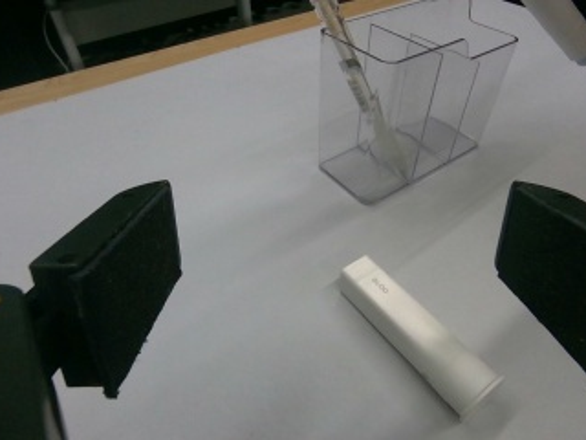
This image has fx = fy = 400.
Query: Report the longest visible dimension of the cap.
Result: around 0.087 m
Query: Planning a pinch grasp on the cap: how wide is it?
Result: around 0.024 m
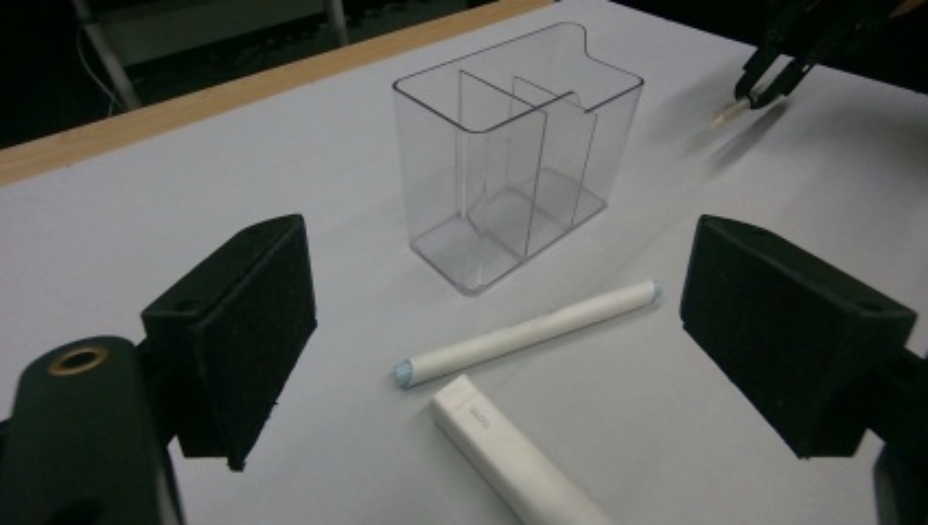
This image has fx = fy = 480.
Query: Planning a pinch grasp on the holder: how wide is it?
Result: around 0.133 m
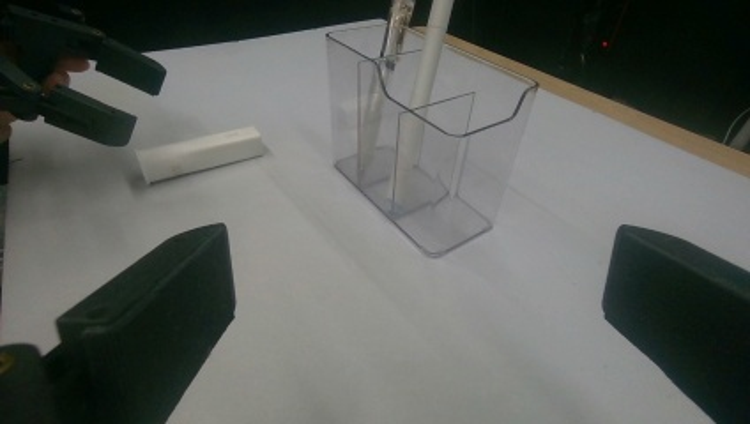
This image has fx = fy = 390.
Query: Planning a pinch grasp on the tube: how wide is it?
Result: around 0.021 m
